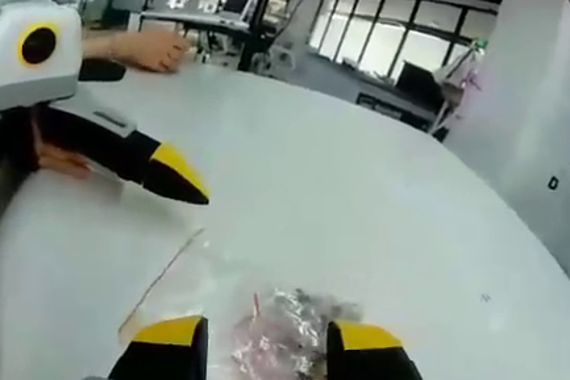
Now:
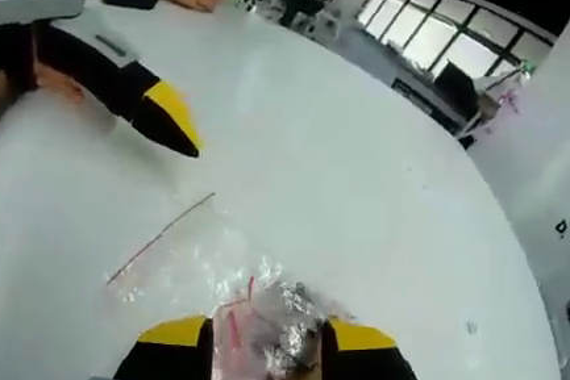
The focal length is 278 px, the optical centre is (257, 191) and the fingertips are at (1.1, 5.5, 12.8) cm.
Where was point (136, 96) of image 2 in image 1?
[143, 161]
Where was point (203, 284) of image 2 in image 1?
[213, 307]
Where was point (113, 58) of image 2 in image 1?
[116, 130]
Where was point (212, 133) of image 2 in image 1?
[209, 181]
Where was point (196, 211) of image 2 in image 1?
[194, 246]
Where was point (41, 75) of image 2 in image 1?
[43, 155]
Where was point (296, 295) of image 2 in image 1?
[303, 302]
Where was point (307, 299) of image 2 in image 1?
[312, 303]
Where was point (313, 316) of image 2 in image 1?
[322, 317]
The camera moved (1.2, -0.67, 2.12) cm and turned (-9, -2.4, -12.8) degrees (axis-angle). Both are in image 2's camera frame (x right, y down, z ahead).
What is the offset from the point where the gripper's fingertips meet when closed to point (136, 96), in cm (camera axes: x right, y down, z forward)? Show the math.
Same point in image 1: (143, 161)
Lens distortion: too large to triangulate
Depth: about 13.8 cm
Right of the camera: about -6.8 cm
Down from the camera: about -5.3 cm
Offset = (right, down, depth) - fingertips = (-6.8, -5.3, 13.8) - (1.1, 5.5, 12.8) = (-7.9, -10.8, 1.0) cm
If I closed now, would that point be between the fingertips? no
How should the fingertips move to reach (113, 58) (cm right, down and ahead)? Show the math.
Same point in image 1: (116, 130)
Lens distortion: too large to triangulate
Depth: about 13.4 cm
Right of the camera: about -8.5 cm
Down from the camera: about -7.9 cm
Offset = (right, down, depth) - fingertips = (-8.5, -7.9, 13.4) - (1.1, 5.5, 12.8) = (-9.6, -13.4, 0.6) cm
If I closed now, would that point be between the fingertips? no
